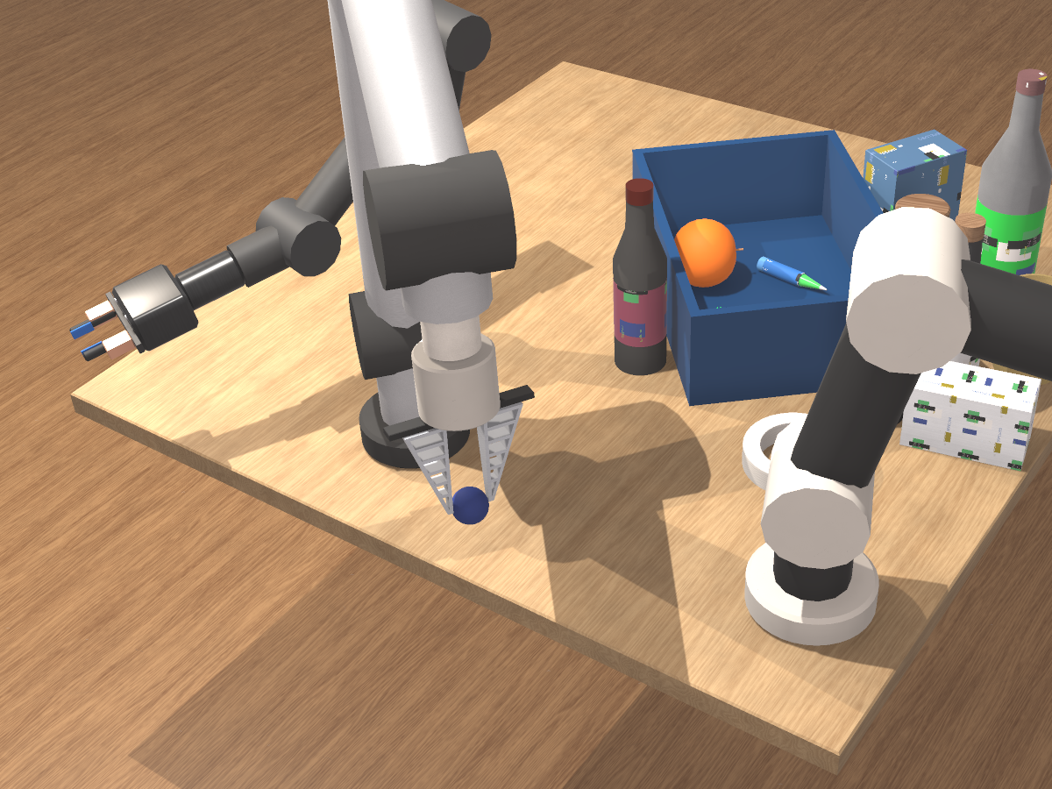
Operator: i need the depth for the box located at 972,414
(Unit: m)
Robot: 1.56
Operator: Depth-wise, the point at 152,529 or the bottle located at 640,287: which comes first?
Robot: bottle located at 640,287
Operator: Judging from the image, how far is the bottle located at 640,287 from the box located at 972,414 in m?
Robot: 0.38
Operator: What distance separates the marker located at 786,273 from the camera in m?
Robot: 1.86
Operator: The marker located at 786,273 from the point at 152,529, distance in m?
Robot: 1.31
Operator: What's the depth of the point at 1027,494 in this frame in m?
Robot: 2.62
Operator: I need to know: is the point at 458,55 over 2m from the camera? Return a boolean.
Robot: false
